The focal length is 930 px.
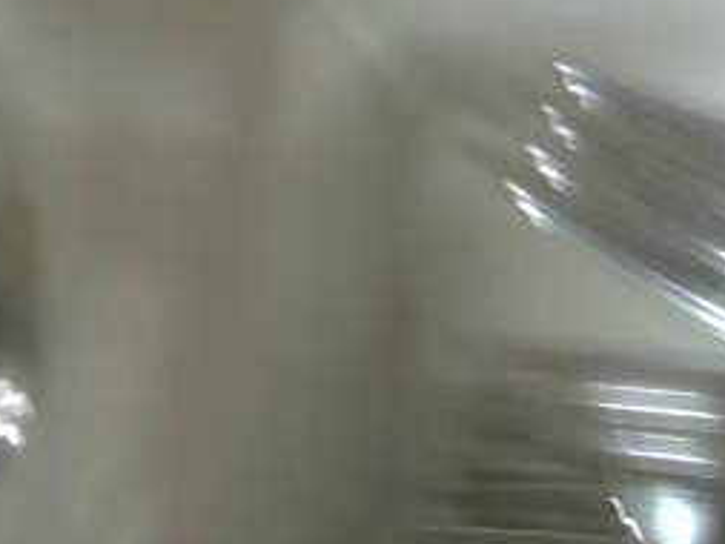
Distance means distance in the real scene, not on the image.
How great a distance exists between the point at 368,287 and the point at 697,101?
2.06 inches

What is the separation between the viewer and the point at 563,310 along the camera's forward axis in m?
0.147

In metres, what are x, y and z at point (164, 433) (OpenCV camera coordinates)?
(-0.036, 0.029, 0.165)

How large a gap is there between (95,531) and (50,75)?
0.083 metres

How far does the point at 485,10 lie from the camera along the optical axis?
0.402ft

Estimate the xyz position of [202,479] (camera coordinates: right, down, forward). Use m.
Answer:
(-0.029, 0.037, 0.161)

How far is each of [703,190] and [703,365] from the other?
0.025 metres

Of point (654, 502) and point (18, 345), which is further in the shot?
point (18, 345)

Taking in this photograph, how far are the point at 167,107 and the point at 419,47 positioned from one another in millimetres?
54

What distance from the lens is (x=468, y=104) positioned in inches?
5.54

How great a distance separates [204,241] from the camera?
0.550ft

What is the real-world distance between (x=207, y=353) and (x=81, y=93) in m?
0.053

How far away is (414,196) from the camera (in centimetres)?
14.8

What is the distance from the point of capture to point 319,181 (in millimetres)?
135

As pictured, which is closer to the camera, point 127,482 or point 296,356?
point 296,356

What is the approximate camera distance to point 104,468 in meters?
0.167

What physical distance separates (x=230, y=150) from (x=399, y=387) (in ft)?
0.173

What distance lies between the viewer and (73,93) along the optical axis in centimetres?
16.5

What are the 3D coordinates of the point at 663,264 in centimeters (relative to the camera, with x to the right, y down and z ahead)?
(4.3, -0.1, 14.2)

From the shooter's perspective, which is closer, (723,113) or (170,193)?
(723,113)

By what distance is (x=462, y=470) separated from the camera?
0.147 meters
